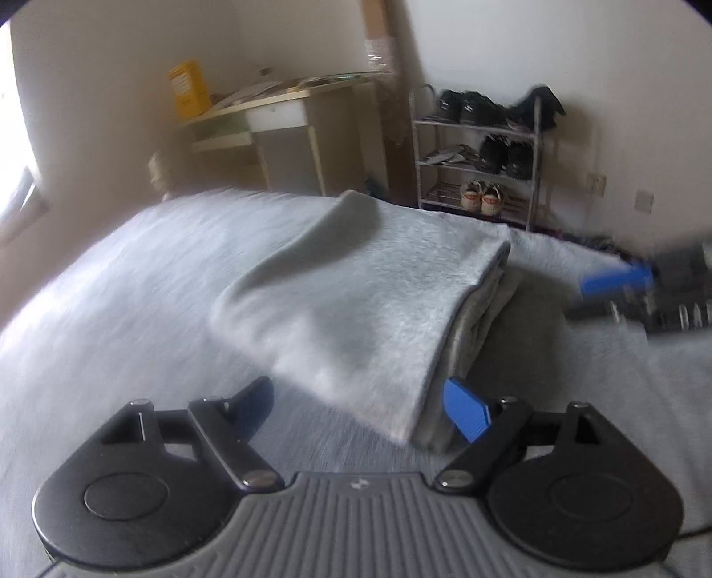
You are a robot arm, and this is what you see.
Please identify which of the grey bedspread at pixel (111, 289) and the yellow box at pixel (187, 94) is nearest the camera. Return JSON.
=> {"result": "grey bedspread"}
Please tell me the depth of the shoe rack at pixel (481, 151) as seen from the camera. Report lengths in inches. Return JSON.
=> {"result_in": 42.3}
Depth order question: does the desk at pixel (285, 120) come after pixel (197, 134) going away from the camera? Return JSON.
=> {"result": false}
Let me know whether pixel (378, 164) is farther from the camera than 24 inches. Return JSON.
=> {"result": true}
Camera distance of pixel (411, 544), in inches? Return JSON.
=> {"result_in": 1.7}
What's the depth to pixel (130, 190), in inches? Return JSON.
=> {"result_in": 50.3}
